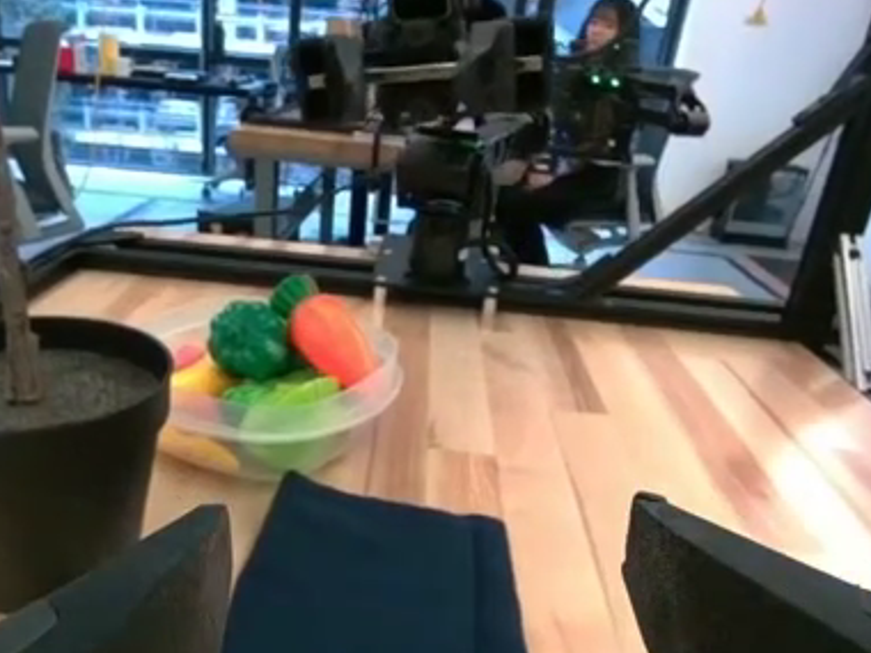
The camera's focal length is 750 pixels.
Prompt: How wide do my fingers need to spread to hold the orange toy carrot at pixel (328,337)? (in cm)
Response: Roughly 3.8cm

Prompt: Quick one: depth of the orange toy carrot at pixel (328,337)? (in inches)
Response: Roughly 17.6in

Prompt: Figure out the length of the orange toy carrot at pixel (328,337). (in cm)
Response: Roughly 6.0cm

